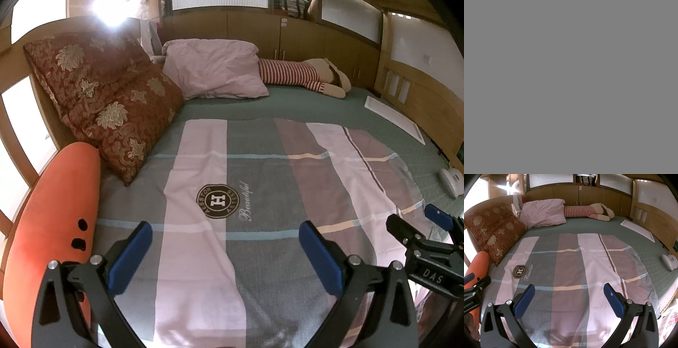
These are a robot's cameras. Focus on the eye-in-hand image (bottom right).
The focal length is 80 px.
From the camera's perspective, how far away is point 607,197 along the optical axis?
94.3 centimetres

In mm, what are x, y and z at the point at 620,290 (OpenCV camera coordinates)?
(190, 111, 251)

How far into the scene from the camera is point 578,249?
426 millimetres

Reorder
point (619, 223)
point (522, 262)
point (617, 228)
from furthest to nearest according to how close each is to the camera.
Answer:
point (619, 223) → point (617, 228) → point (522, 262)

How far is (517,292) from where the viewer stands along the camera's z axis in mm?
256

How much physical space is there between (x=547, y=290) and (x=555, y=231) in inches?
18.76

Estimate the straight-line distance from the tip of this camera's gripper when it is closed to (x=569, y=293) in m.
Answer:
0.152

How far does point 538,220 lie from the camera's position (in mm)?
671

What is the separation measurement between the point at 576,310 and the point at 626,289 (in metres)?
0.204

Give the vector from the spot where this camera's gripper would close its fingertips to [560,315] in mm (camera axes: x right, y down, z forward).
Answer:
(-30, 126, 79)

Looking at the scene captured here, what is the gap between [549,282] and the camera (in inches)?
11.61

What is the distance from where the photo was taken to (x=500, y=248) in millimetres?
367

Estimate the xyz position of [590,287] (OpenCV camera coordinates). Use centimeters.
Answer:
(7.2, 9.3, 27.3)

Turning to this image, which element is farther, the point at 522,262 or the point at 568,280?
the point at 522,262

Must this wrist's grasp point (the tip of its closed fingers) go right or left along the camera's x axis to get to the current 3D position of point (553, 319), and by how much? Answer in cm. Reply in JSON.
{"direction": "left", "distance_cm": 5.0}

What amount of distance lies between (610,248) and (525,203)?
39.69 inches

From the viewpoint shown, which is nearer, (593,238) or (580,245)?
(580,245)

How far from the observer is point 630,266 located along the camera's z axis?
0.328 m

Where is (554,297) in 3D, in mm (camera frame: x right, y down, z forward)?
(-50, 121, 252)

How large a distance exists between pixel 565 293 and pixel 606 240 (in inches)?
16.55

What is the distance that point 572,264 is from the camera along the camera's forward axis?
358 mm

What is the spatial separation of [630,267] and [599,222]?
0.637m

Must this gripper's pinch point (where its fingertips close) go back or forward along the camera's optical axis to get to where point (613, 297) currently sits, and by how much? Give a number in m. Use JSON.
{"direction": "back", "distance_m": 0.051}

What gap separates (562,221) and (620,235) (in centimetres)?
54.0

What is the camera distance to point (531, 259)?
0.384m

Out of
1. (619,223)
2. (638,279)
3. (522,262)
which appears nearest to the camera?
(638,279)

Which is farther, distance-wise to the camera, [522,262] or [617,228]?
[617,228]
